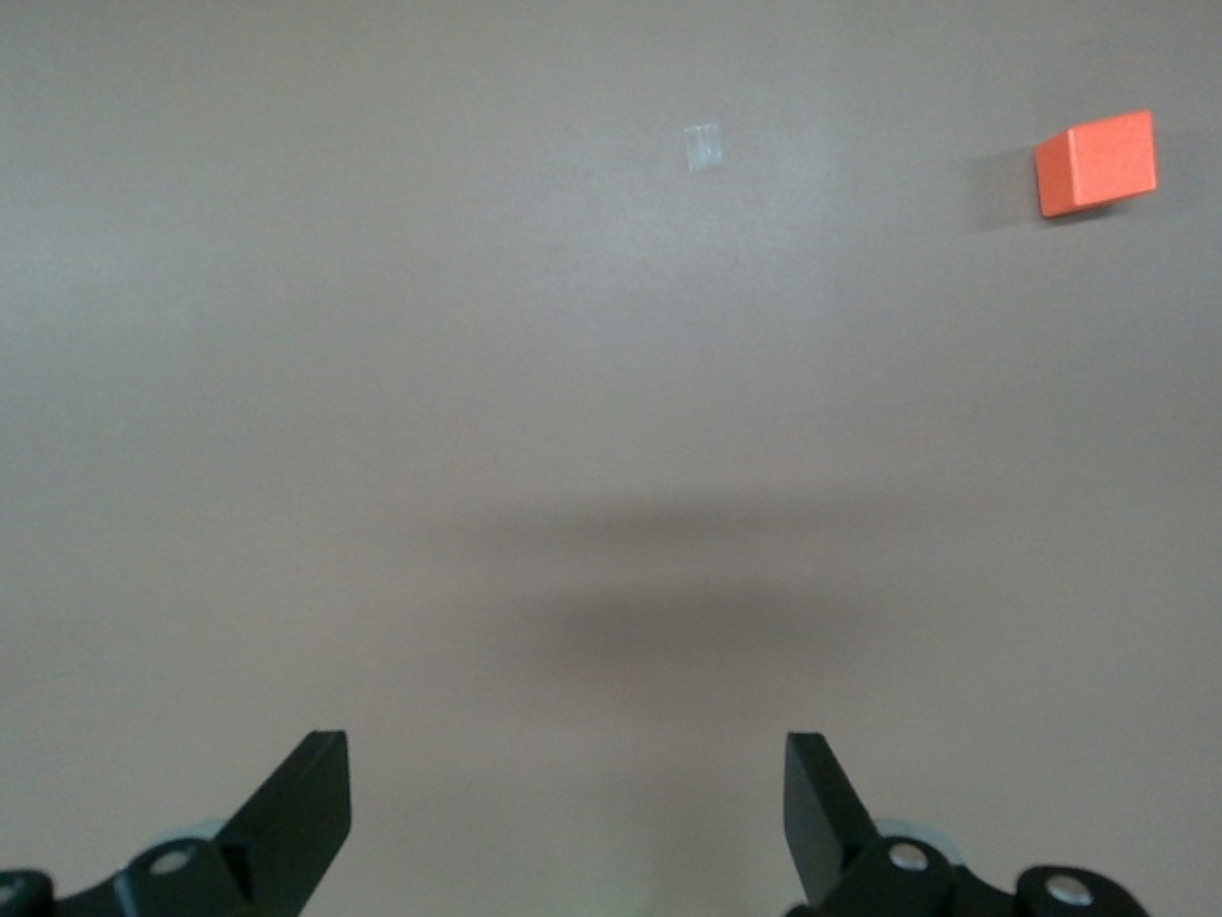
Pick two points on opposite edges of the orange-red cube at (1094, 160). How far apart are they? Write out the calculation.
Actual size ~ 5.4 cm
Edge pixels: (1086, 122), (1105, 206)
Size in pixels = sqrt((1105 - 1086)**2 + (206 - 122)**2) = 86 px
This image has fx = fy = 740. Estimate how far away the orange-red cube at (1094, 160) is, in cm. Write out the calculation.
Depth = focal length * actual size / size in pixels = 740 * 5.4 / 86 = 46.5 cm
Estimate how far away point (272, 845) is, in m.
0.117
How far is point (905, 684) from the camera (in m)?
0.582
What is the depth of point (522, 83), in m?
0.533
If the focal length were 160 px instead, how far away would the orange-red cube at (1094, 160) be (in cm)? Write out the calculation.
Depth = focal length * actual size / size in pixels = 160 * 5.4 / 86 = 10.0 cm
